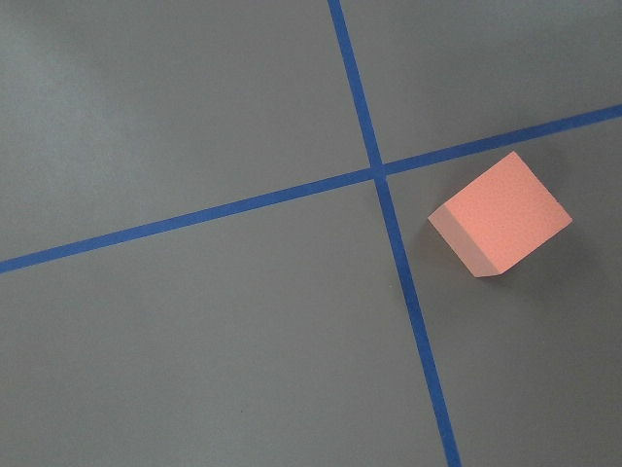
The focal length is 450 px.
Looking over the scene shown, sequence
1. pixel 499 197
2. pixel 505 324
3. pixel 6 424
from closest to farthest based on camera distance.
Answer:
1. pixel 499 197
2. pixel 505 324
3. pixel 6 424

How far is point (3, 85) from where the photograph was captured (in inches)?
16.41

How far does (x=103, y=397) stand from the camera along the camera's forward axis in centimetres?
38.0

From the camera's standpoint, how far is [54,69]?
0.414 meters

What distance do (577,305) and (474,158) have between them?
0.142 meters

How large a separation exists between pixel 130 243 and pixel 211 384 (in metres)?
0.139

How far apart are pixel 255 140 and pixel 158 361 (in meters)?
0.204

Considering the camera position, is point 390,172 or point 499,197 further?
point 390,172

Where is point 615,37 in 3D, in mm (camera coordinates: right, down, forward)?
(254, -165, 373)

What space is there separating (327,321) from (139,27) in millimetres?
313

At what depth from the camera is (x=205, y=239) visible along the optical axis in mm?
386

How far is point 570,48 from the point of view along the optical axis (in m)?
0.375

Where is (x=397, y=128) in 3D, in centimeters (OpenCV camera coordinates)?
(7.3, -9.0, 38.1)

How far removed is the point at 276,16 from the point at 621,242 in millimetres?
344

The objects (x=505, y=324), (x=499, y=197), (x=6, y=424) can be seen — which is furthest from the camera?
(x=6, y=424)

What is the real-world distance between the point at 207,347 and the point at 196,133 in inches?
7.26

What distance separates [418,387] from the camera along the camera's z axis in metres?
0.359

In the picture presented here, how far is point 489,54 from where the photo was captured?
38.0cm

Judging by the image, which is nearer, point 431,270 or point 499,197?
point 499,197

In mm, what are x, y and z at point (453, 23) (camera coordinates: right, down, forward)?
(122, -181, 385)

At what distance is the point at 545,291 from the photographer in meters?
0.358

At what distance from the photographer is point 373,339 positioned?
0.365 metres

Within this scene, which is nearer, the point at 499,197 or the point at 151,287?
the point at 499,197
